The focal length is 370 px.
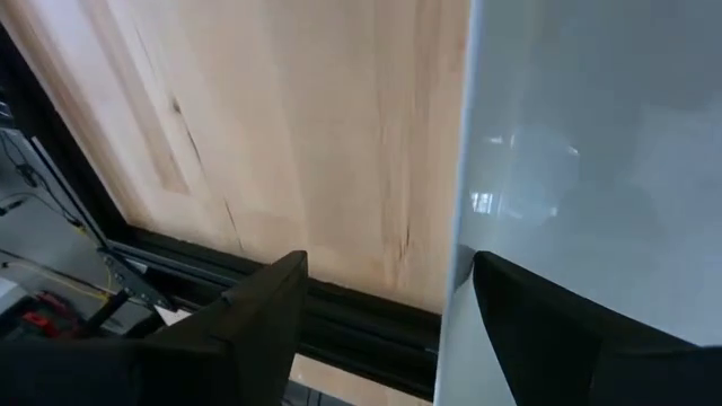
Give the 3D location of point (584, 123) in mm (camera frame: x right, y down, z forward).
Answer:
(72, -27, 117)

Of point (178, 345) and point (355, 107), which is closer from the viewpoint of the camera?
point (178, 345)

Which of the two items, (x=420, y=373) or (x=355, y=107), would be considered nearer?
(x=355, y=107)

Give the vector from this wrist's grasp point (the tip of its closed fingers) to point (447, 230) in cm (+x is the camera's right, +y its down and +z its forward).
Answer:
(2.8, -0.8, 5.8)

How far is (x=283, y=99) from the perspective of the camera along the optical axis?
157mm

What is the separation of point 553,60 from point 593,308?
0.08 m

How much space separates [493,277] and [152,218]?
26.0 cm

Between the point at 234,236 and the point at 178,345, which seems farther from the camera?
the point at 234,236

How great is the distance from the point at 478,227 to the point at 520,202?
0.02 metres

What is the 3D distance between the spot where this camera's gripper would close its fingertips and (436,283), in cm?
9.0

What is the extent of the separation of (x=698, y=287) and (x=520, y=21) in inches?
4.75

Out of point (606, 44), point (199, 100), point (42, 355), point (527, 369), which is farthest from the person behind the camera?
point (199, 100)

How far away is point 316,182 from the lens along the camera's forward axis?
0.18 m

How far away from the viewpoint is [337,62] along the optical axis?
137mm

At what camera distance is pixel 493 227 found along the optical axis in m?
0.15

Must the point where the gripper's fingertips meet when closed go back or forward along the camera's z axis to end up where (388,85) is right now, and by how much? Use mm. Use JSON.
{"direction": "forward", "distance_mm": 25}

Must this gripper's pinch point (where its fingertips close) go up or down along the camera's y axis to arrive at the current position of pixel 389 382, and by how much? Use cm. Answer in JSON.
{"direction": "down", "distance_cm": 9.7}

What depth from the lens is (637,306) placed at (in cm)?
15.2

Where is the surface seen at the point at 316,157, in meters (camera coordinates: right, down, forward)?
(-0.022, -0.022, 0.170)

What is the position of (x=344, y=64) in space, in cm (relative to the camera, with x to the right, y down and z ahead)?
(-0.7, -5.3, 13.6)

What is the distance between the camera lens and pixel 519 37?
0.357ft

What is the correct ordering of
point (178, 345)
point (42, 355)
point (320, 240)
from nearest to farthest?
point (42, 355), point (178, 345), point (320, 240)

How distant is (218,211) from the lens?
0.23 m

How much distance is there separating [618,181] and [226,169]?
181mm

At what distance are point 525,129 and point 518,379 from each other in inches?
3.22

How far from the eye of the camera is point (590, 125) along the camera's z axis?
117mm

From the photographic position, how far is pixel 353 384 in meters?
0.28
